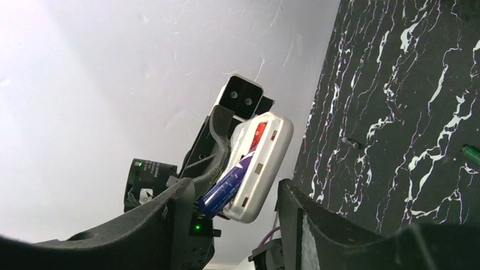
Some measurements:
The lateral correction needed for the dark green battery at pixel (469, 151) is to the right.
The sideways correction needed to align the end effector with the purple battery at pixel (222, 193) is 0.5 cm to the left.
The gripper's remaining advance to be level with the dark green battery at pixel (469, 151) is 10.8 cm.
